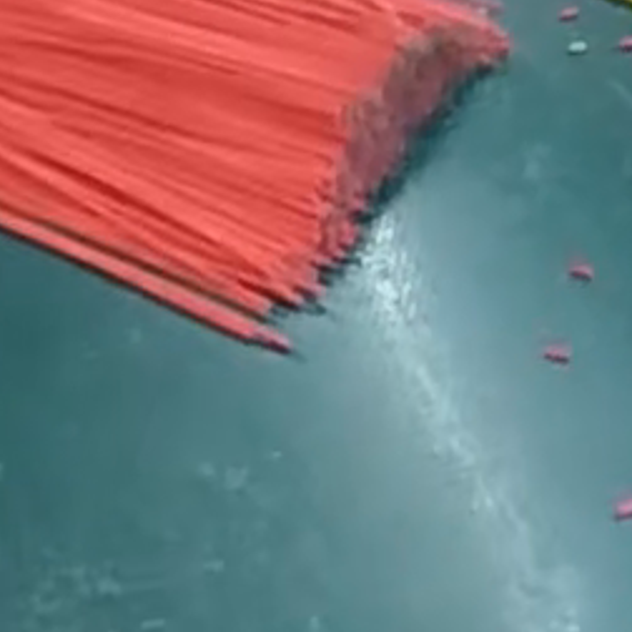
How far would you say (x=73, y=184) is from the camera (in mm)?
283

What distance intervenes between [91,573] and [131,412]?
30 mm

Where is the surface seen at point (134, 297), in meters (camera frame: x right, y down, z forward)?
(-0.030, -0.003, 0.267)

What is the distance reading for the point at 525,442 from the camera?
24.3cm

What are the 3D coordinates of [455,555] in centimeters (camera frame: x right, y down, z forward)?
(2.0, 3.4, 22.7)

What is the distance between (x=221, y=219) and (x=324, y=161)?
2.1 centimetres

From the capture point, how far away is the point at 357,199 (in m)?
0.28

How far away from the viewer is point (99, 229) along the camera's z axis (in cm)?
27.7

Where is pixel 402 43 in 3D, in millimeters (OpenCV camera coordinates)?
(16, -50, 294)

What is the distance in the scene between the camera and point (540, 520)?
231 mm

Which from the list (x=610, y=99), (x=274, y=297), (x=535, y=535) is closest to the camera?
(x=535, y=535)

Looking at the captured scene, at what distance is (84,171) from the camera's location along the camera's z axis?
0.933ft

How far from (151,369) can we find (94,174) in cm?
4.8

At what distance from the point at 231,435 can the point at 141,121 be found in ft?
0.23

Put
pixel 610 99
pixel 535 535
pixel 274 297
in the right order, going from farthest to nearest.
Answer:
1. pixel 610 99
2. pixel 274 297
3. pixel 535 535

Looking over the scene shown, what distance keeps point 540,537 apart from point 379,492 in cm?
2.4

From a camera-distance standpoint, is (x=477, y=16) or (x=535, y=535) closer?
(x=535, y=535)

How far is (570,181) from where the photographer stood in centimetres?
29.1

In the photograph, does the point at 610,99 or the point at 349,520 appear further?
the point at 610,99

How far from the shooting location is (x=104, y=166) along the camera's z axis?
0.933 feet

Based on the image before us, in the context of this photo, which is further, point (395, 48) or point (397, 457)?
point (395, 48)

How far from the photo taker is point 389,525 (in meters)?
0.23
